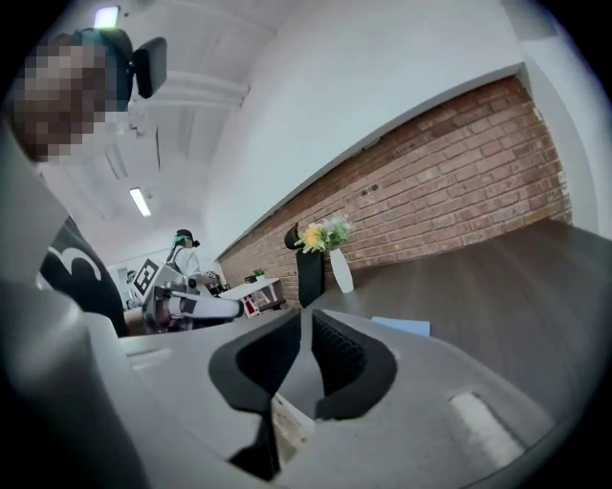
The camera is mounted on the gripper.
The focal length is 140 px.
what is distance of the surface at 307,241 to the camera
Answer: about 0.584 m
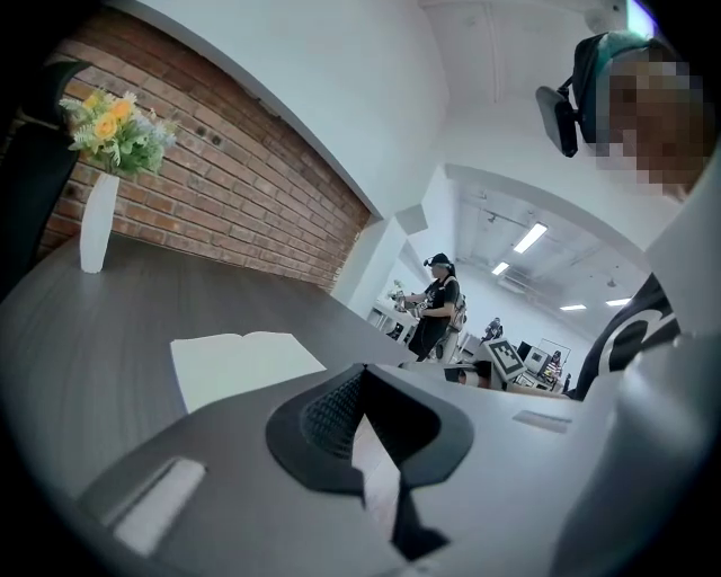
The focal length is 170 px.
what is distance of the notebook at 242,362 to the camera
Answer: about 0.254 m
